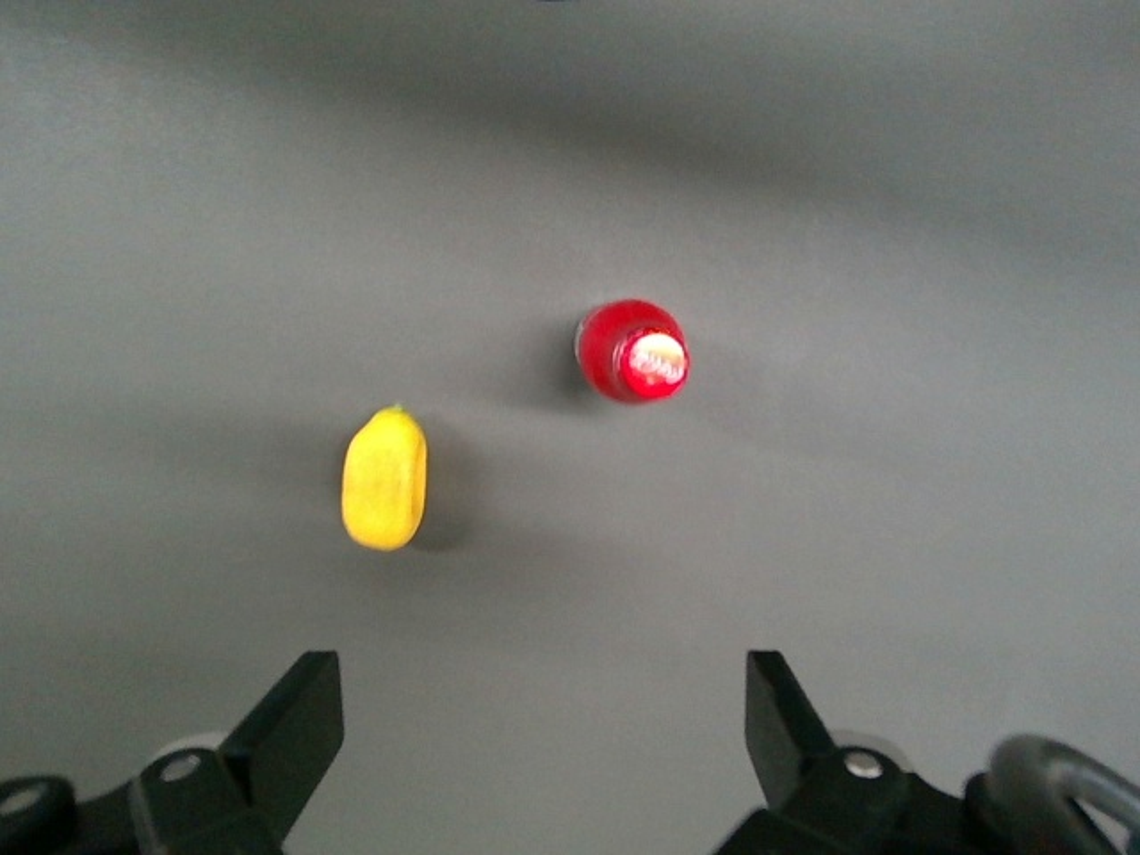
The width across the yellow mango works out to 0.05 m.
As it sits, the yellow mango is 0.05 m tall.
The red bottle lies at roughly 0.25 m from the camera.
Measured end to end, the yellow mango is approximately 0.08 m.
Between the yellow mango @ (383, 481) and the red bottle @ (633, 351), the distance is 0.20 m.
